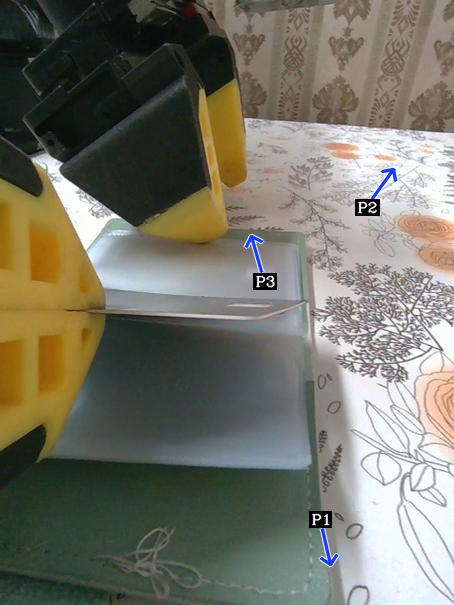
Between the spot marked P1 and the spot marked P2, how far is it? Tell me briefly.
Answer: That's roughly 13.1 inches.
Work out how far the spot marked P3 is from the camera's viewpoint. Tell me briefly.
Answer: Roughly 7.2 inches from the viewpoint.
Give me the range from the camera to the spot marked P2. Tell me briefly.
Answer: Estimated at 12.9 inches.
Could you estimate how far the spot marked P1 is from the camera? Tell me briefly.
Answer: That's 3.0 inches.
